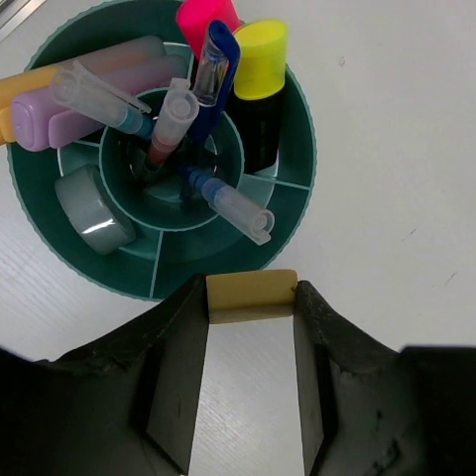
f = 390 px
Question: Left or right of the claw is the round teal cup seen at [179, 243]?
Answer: left

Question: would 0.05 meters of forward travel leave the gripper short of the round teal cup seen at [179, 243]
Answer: yes

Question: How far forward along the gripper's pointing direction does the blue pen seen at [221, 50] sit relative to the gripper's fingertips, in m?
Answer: 0.045 meters

